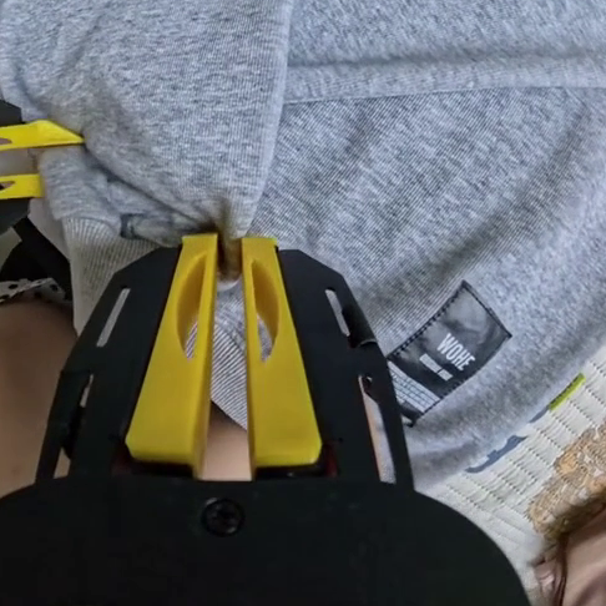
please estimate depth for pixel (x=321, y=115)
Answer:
23.9 centimeters.
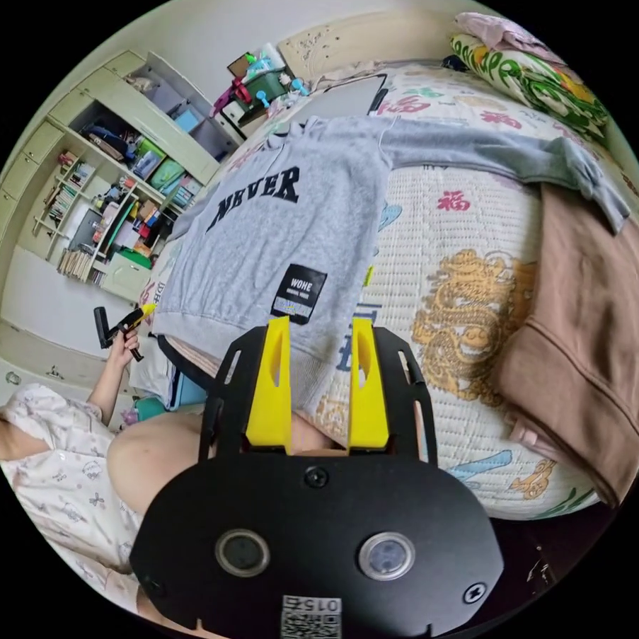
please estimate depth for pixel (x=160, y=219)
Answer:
256.3 centimeters.
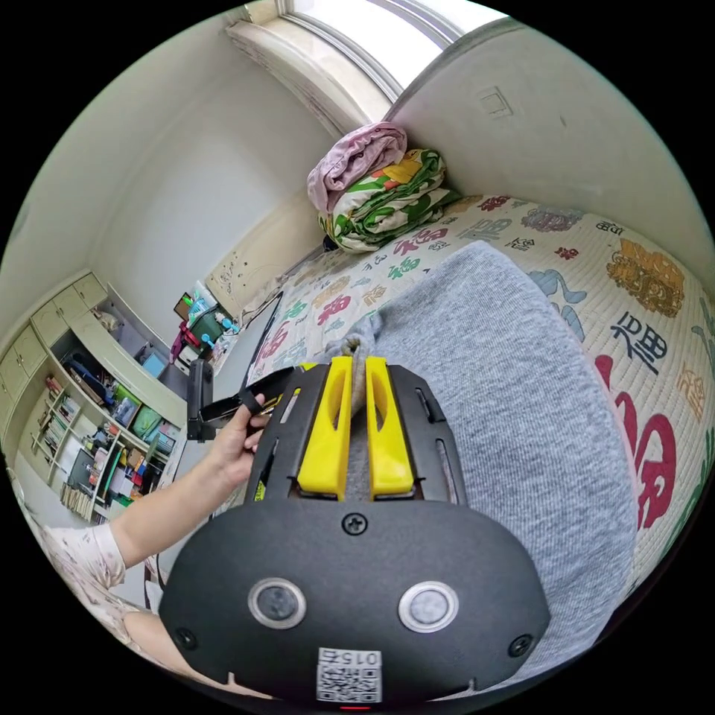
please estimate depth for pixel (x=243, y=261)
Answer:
295.9 centimeters.
